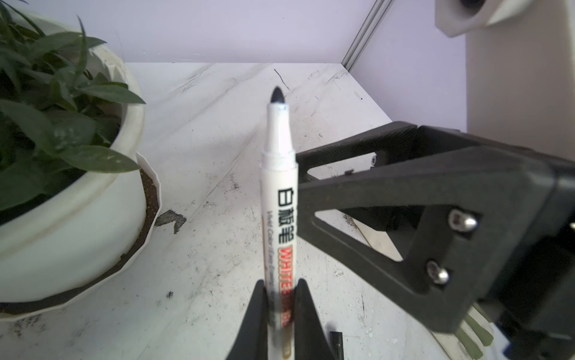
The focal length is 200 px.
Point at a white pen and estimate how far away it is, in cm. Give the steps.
Pixel: (278, 166)
Endpoints: (262, 223), (296, 223)
Apparent size = 296 − 262 = 34 px
Physical size ≈ 1.2 cm
Distance from the camera = focal length × physical size ÷ apparent size = 200 × 1.2 ÷ 34 = 7.1 cm
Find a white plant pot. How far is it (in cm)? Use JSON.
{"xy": [69, 239], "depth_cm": 11.7}
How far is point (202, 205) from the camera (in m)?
0.254
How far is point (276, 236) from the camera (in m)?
0.074
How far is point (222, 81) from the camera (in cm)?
38.9
